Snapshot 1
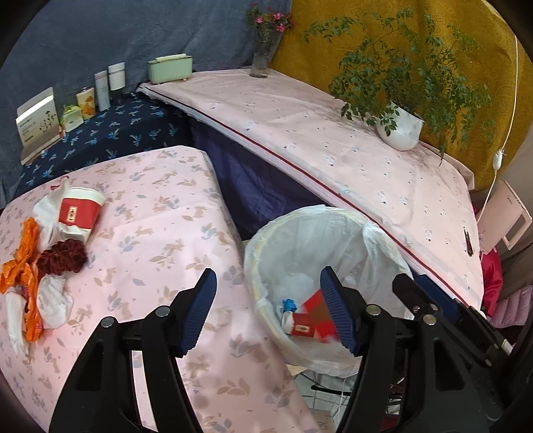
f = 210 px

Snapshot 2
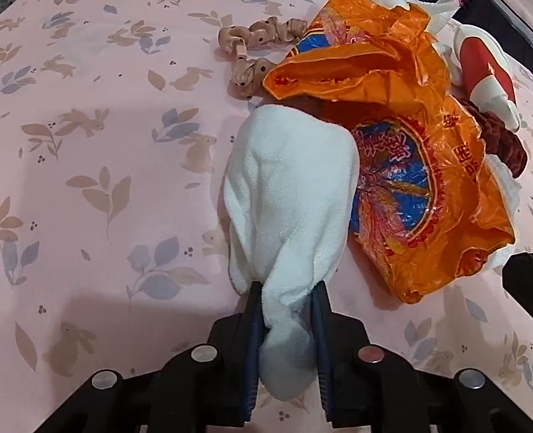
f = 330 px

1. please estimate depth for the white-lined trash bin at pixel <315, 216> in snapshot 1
It's 32.9 centimeters away.
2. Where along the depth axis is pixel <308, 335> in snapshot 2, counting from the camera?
I'd estimate 10.0 centimeters.
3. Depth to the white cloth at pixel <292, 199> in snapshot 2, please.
The camera is 11.0 centimeters from the white cloth at pixel <292, 199> in snapshot 2.
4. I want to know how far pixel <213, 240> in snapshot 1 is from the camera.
Pixel <213, 240> in snapshot 1 sits about 26.8 centimeters away.
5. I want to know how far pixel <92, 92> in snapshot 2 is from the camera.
Pixel <92, 92> in snapshot 2 sits about 16.3 centimeters away.
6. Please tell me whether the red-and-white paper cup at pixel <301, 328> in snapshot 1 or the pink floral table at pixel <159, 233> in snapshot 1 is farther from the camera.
The red-and-white paper cup is further away.
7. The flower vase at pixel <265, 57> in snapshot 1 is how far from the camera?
I'd estimate 82.8 centimeters.
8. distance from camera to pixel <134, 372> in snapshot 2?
The depth is 11.2 centimeters.
